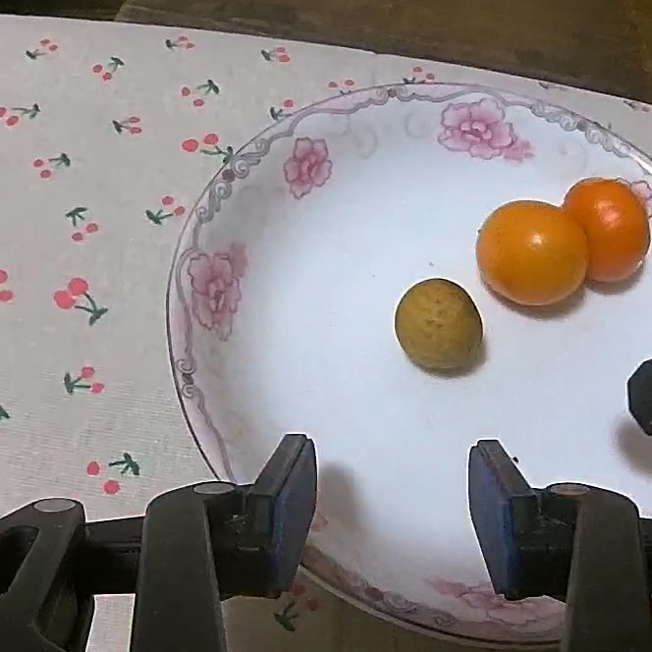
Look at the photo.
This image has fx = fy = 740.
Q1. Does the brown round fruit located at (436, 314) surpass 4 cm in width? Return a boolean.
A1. false

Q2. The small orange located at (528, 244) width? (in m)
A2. My estimate is 0.036 m.

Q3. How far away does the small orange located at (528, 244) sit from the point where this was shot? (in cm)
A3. That's 23.0 cm.

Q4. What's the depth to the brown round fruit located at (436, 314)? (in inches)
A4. 8.1 in, roughly.

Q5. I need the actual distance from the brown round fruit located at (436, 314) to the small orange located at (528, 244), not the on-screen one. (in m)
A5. Close to 0.045 m.

